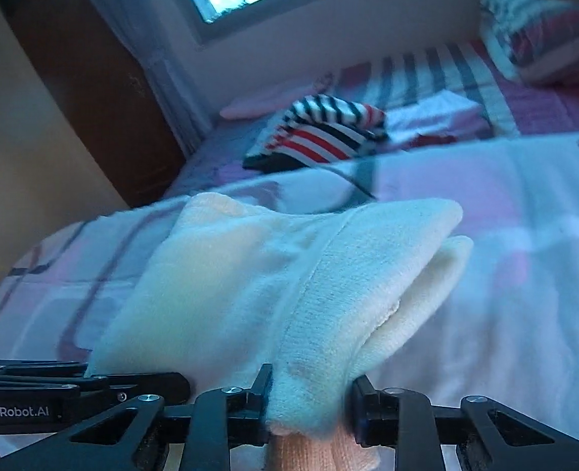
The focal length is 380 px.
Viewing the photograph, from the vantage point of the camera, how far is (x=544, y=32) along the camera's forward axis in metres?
0.804

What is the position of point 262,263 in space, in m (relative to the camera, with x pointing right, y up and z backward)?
(-0.013, -0.013, -0.176)

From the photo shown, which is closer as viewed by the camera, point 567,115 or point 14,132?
point 567,115

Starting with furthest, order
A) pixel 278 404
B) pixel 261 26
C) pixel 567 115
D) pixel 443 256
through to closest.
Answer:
pixel 261 26 > pixel 567 115 > pixel 443 256 > pixel 278 404

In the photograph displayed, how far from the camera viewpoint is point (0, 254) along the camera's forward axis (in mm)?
1937

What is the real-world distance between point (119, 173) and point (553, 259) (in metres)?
2.802

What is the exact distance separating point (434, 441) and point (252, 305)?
0.356 ft

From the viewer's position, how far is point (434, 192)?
0.971ft

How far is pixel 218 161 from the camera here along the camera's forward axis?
4.660ft

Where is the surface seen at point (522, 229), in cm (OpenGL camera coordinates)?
(16.1, 0.8, -22.7)

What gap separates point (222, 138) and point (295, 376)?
1602mm

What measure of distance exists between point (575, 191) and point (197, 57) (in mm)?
2044

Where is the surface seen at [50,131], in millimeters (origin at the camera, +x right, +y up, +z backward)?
(-1731, 806, -2273)

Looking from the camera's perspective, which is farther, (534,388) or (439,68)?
(439,68)

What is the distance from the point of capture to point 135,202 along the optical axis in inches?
106.75

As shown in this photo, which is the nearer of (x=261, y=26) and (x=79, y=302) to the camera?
(x=79, y=302)

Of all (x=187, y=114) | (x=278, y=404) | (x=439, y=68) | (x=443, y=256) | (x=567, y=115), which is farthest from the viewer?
(x=187, y=114)

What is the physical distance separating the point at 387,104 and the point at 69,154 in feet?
7.547

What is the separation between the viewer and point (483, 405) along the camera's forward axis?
7.6cm

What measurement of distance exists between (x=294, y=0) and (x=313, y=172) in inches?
63.54

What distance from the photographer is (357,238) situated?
14.9 cm

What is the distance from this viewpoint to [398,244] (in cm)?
13.8

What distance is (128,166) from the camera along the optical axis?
97.81 inches
